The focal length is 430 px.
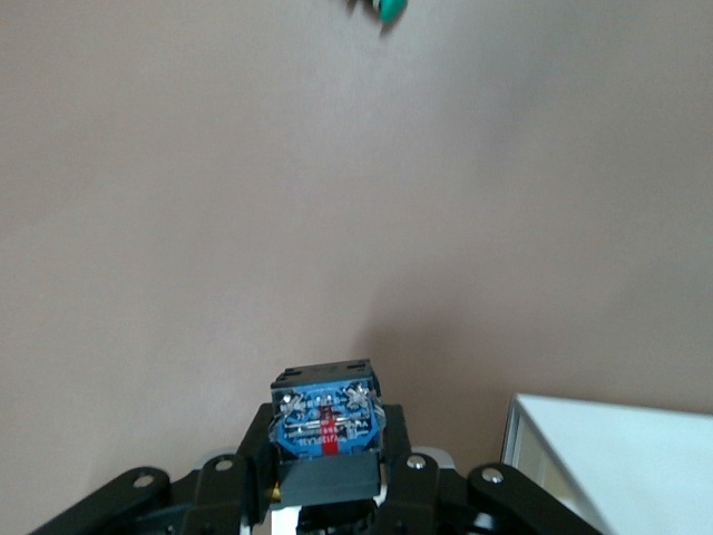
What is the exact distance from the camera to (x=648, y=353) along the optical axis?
0.444m

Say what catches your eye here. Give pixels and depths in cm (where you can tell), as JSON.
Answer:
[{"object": "red button", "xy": [323, 417], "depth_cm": 13.6}, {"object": "green button", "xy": [384, 10]}]

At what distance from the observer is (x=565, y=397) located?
1.497 ft

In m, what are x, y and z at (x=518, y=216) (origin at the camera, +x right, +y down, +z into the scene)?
(0.156, -0.051, 0.421)

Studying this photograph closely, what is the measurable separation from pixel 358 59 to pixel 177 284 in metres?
0.285

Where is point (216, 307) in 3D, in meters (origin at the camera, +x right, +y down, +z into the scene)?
(-0.148, 0.039, 0.447)

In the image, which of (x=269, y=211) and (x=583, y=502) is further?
(x=269, y=211)

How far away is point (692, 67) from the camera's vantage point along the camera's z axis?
39.1 cm

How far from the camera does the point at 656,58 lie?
1.281ft

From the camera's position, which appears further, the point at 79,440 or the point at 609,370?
the point at 79,440

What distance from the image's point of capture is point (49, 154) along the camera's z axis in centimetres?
42.1

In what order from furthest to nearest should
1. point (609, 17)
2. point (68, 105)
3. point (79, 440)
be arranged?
point (79, 440), point (68, 105), point (609, 17)

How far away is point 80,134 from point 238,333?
25.0 centimetres

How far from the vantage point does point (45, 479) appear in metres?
0.492

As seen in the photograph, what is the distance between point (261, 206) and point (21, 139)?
0.244 m

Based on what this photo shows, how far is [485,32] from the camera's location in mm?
390

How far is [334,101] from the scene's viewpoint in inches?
15.96

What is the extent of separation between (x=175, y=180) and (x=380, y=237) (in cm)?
21.0
